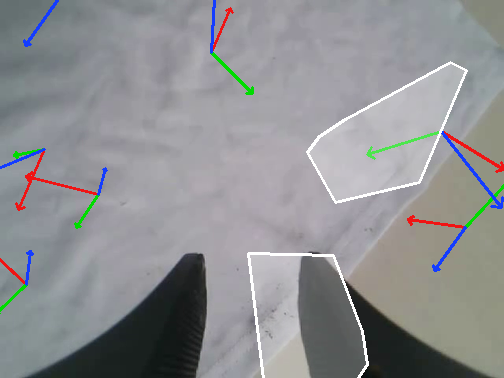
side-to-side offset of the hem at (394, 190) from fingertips 0.095 m right.
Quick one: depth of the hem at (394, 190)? 0.258 m.
